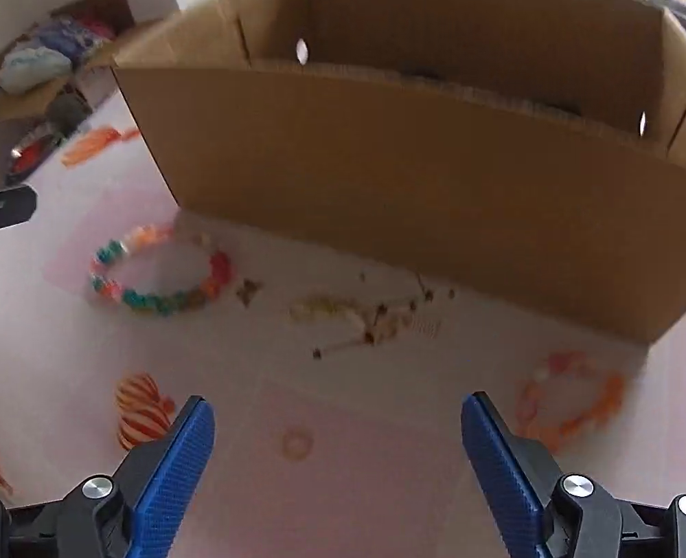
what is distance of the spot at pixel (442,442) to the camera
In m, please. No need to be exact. Estimated at 0.21 metres.
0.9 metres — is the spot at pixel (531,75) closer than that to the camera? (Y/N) Y
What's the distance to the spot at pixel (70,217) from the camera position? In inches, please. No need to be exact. 14 inches or so.
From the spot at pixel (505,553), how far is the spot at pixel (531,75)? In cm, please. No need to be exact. Estimated: 40 centimetres.
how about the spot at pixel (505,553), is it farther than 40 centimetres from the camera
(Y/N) N
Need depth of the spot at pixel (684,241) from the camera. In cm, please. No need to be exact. It's roughly 15 centimetres from the lens.
